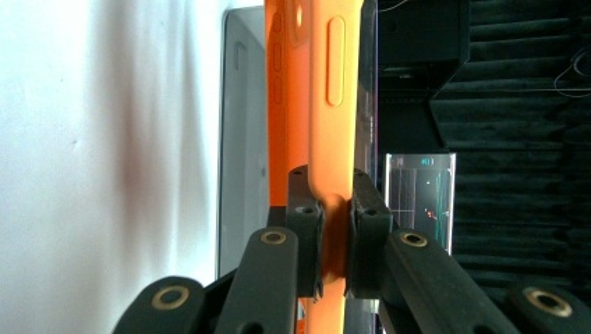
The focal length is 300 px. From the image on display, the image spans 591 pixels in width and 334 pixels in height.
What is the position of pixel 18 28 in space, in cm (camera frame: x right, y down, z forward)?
(-7.7, -3.9, 8.4)

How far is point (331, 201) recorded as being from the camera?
0.257 ft

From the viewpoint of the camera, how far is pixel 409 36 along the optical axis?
1.322 m

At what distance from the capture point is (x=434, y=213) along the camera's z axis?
1.523 meters

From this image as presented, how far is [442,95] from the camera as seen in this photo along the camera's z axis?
1.900 m

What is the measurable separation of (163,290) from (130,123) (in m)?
0.090

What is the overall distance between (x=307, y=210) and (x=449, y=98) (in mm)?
2108

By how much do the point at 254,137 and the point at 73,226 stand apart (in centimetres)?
16.7

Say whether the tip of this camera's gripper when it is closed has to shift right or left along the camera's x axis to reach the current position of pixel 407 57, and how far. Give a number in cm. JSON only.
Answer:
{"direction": "right", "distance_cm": 49.3}

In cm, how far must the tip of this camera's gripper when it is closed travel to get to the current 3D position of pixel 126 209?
7.8

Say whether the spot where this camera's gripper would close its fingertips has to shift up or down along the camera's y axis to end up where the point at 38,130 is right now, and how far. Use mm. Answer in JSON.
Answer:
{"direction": "up", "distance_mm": 17}

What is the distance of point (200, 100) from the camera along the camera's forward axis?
0.573 feet

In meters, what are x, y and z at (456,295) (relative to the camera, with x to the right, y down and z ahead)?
(0.027, 0.022, 0.050)

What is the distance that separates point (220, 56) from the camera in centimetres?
19.8

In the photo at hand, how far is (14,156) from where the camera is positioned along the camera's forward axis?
8.3cm

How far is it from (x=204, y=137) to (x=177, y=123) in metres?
0.027

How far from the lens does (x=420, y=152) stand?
1.478m

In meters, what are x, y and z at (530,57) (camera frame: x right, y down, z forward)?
(1.402, -0.653, 1.793)

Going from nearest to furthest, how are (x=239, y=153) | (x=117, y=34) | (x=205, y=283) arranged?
(x=117, y=34), (x=205, y=283), (x=239, y=153)

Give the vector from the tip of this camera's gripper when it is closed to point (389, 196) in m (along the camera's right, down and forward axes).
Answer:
(0.471, 0.147, 1.431)

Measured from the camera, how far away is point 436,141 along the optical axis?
1516 mm

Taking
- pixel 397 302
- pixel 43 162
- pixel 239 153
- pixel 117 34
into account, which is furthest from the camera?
pixel 239 153

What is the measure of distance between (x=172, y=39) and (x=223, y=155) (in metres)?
0.076

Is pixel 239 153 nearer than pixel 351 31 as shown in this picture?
No

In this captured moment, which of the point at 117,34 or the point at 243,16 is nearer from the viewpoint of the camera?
the point at 117,34

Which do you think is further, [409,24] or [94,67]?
[409,24]

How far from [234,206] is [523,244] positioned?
241.5 centimetres
